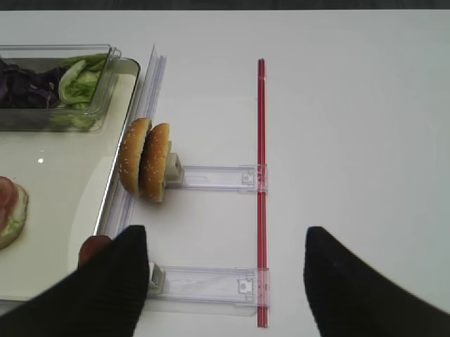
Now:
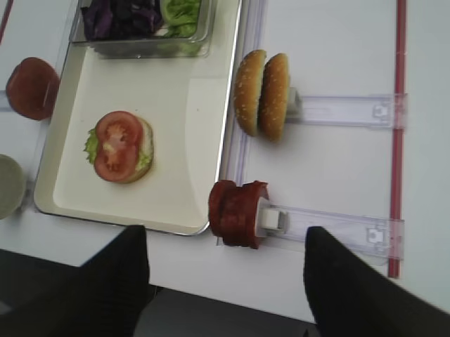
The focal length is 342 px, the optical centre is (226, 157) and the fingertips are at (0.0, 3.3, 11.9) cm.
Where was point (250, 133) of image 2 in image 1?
[131, 188]
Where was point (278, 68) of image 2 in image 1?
[160, 131]
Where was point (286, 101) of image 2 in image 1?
[165, 157]
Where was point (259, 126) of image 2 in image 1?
[141, 181]
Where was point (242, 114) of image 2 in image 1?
[124, 168]
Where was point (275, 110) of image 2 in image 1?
[155, 165]
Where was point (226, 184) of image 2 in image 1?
[100, 240]
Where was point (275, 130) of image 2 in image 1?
[156, 183]
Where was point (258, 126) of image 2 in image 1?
[139, 180]
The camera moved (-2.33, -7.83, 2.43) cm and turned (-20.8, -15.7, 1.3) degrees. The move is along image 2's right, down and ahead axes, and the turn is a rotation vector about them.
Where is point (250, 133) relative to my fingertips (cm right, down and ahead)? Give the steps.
In image 1: (131, 188)
Lens distortion: small
Corrected for the turn = (131, 188) rotated by (20.8, 15.7, -1.3) degrees = (226, 63)
Disparity in y = 63 - 133 = -70 px
Pixels from centre = 63 - 157 = -94 px
Depth = (focal length · move down - pixels from centre · move ahead) / disparity = (342 · (-7.83) - (-94) · 2.43) / (-70) = (-2677.86 - (-228.42)) / (-70) = -2449.44 / (-70) = 35.0 cm
Right of the camera = (x - centre x) · depth / focal length = (250 - 226) · 35.0 / 342 = 2.5 cm
Down from the camera = (y - centre y) · depth / focal length = (133 - 157) · 35.0 / 342 = -2.5 cm
Offset = (right, down, depth) - fingertips = (2.5, -2.5, 35.0) - (0.0, 3.3, 11.9) = (2.5, -5.8, 23.1) cm
Between the fingers? no
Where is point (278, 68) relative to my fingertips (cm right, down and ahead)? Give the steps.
In image 1: (160, 131)
Lens distortion: small
Corrected for the turn = (160, 131) rotated by (20.8, 15.7, -1.3) degrees = (252, -2)
Disparity in y = -2 - 68 = -70 px
Pixels from centre = -2 - 157 = -159 px
Depth = (focal length · move down - pixels from centre · move ahead) / disparity = (342 · (-7.83) - (-159) · 2.43) / (-70) = (-2677.86 - (-386.37)) / (-70) = -2291.49 / (-70) = 32.7 cm
Right of the camera = (x - centre x) · depth / focal length = (278 - 226) · 32.7 / 342 = 5.0 cm
Down from the camera = (y - centre y) · depth / focal length = (68 - 157) · 32.7 / 342 = -8.5 cm
Offset = (right, down, depth) - fingertips = (5.0, -8.5, 32.7) - (0.0, 3.3, 11.9) = (5.0, -11.8, 20.8) cm
Between the fingers? no
